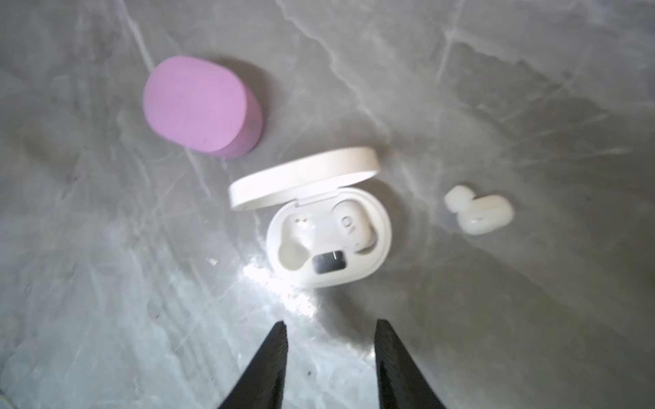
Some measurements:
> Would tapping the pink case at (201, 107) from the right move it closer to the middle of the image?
no
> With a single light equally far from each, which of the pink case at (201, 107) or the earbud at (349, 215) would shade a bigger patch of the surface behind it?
the pink case
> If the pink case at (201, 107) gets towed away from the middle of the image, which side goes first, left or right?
left
